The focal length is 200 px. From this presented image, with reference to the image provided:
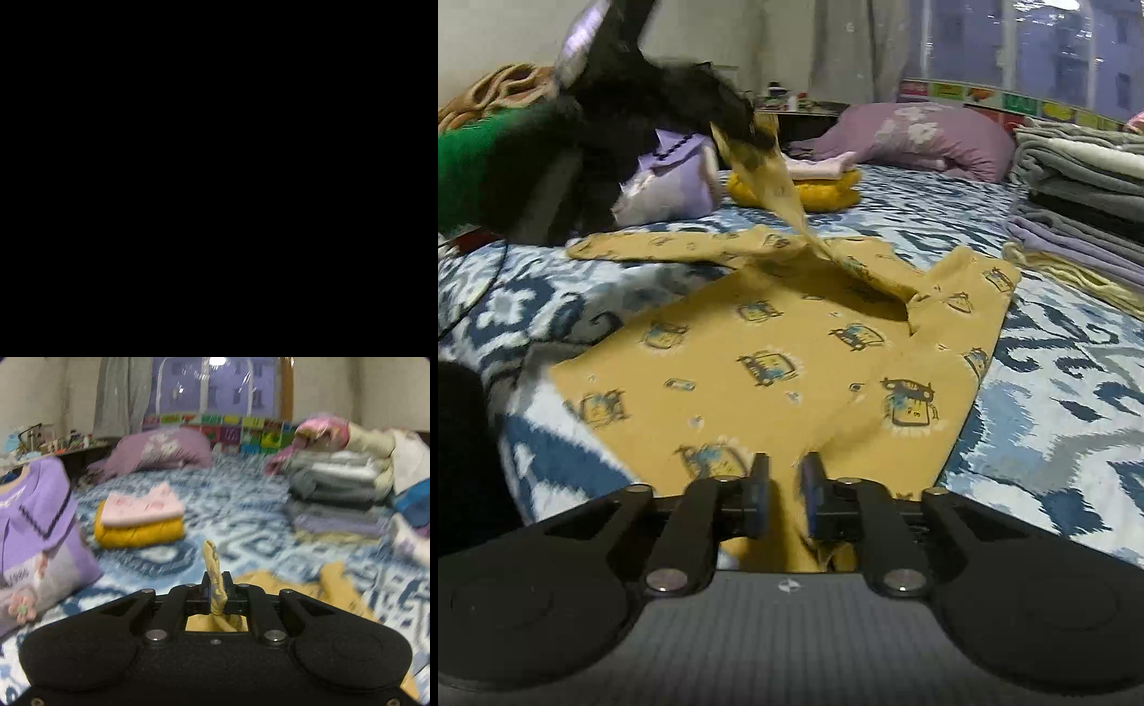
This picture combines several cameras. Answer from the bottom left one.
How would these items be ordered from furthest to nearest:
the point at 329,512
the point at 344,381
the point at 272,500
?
1. the point at 344,381
2. the point at 272,500
3. the point at 329,512

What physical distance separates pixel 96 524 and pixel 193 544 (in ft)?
0.630

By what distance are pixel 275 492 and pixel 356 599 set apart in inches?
23.96

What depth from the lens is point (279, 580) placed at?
0.953ft

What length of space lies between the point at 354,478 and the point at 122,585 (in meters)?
0.502

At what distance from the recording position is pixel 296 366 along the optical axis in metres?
1.207

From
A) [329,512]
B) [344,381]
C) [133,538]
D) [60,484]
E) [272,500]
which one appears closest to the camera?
[60,484]

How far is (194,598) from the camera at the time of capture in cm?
9.6

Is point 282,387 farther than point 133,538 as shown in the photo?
Yes

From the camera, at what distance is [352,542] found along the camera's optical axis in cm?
40.1

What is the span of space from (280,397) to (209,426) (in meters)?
0.705

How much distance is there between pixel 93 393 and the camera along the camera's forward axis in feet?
4.039

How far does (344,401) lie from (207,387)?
1.280m

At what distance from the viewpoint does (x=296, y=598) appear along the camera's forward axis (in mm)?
83

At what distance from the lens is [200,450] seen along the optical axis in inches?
44.05

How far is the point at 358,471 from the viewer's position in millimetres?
362

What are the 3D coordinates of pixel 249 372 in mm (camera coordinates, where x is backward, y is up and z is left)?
(-1289, 1327, -279)

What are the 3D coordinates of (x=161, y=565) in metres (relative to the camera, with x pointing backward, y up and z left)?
(-0.315, -0.057, 0.090)

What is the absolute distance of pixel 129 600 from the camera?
79 mm

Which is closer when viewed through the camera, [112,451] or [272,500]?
[272,500]

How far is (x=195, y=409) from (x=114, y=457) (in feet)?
2.597

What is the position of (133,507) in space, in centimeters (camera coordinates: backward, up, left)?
(-35.9, 4.3, 15.7)
